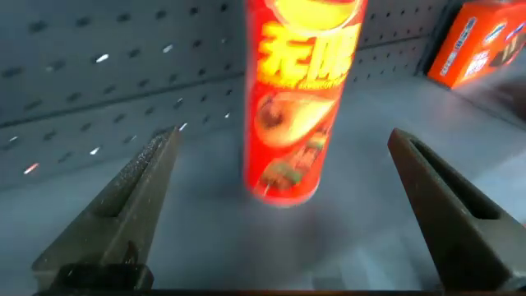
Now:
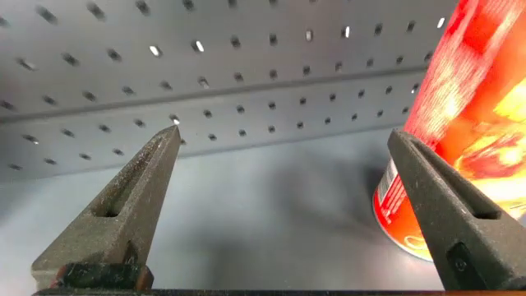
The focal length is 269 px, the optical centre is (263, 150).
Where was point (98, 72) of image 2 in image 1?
out of view
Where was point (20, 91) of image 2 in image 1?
out of view
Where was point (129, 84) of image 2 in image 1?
[33, 98]
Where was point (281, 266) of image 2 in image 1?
[204, 231]
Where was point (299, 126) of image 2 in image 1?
[206, 120]
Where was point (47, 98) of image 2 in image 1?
out of view
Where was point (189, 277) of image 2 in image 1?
hidden
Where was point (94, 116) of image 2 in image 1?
out of view
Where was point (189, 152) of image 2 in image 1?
[107, 157]
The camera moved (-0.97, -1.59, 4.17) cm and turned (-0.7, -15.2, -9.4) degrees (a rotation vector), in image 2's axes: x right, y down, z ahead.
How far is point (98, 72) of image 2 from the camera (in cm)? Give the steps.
Match in image 1: out of view, so can't triangulate
Estimated depth ~ 16.9 cm
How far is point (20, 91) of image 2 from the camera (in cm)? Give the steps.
Match in image 1: out of view, so can't triangulate
Estimated depth ~ 16.4 cm
